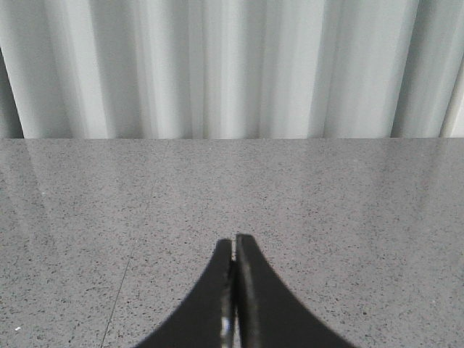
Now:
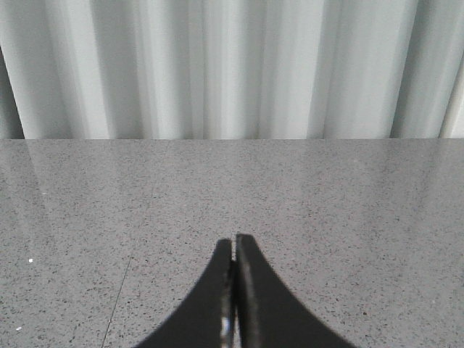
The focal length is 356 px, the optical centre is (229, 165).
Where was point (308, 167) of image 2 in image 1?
[308, 167]
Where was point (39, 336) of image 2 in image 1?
[38, 336]
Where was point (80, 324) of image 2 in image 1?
[80, 324]
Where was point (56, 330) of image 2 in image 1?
[55, 331]
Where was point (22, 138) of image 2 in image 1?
[21, 137]
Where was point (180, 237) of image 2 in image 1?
[180, 237]
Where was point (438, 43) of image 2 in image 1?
[439, 43]
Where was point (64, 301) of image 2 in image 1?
[63, 301]
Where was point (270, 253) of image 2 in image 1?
[269, 253]
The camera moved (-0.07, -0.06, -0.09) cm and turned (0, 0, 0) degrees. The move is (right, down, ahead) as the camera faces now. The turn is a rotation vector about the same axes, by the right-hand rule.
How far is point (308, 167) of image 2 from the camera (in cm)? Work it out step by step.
In image 1: (308, 167)
Lens distortion: small
With the camera's turn undone = (308, 167) rotated by (0, 0, 0) degrees = (308, 167)
Disparity in x = 308 - 308 = 0 px, too small to triangulate
Depth by eye ~ 60.7 cm
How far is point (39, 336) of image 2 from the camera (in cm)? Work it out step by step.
In image 1: (38, 336)
Lens distortion: small
With the camera's turn undone = (38, 336) rotated by (0, 0, 0) degrees = (38, 336)
Disparity in x = 38 - 39 = -1 px, too small to triangulate
Depth by eye ~ 31.4 cm
